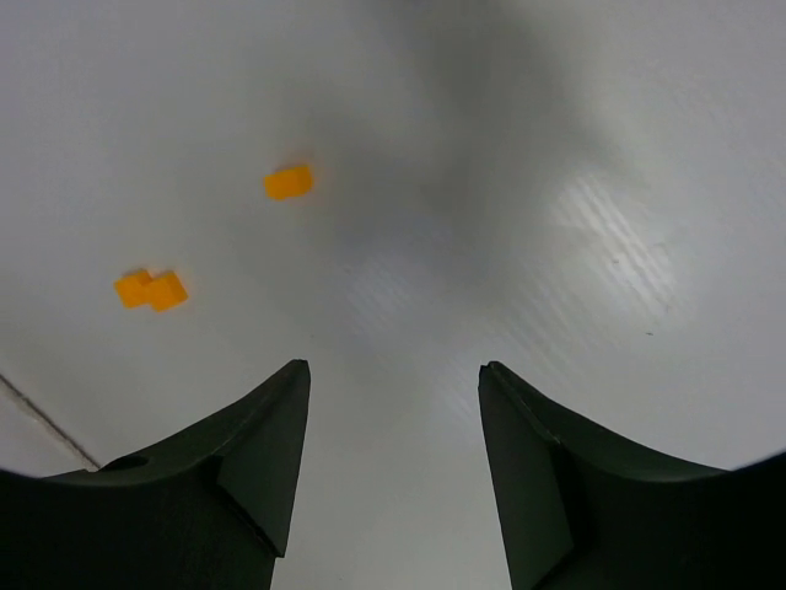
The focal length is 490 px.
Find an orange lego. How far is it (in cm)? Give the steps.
Location: (287, 183)
Endpoints: (265, 189), (313, 177)
Apparent size = sqrt((313 - 265)**2 + (189 - 177)**2) = 49 px
Actual size ~ 2.2 cm
Depth = focal length * actual size / apparent size = 490 * 2.2 / 49 = 22.0 cm
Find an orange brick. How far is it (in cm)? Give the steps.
Location: (132, 288)
Endpoints: (129, 274), (141, 304)
Apparent size = sqrt((141 - 129)**2 + (304 - 274)**2) = 32 px
Actual size ~ 1.7 cm
Depth = focal length * actual size / apparent size = 490 * 1.7 / 32 = 26.0 cm
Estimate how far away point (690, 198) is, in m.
0.188
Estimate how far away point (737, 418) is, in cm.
21.7
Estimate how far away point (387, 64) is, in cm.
19.3
